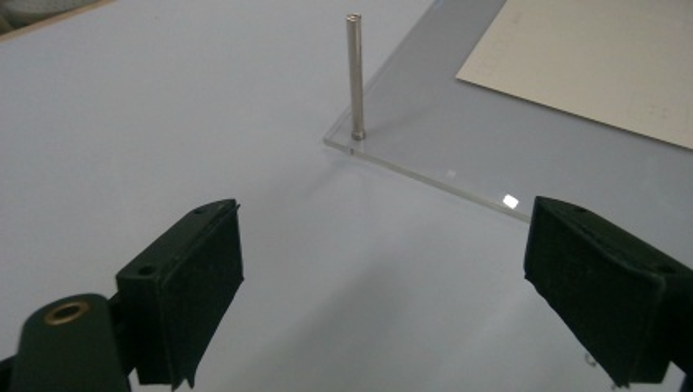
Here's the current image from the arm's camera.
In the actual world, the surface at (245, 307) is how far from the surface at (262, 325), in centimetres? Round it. approx 1 centimetre
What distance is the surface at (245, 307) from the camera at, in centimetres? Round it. About 15 centimetres from the camera.
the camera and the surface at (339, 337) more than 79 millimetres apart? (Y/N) Y.
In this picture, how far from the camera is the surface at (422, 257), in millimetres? Roughly 157 millimetres from the viewpoint.
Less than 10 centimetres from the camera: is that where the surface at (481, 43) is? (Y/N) N.
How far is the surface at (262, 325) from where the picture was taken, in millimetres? The depth is 145 millimetres.
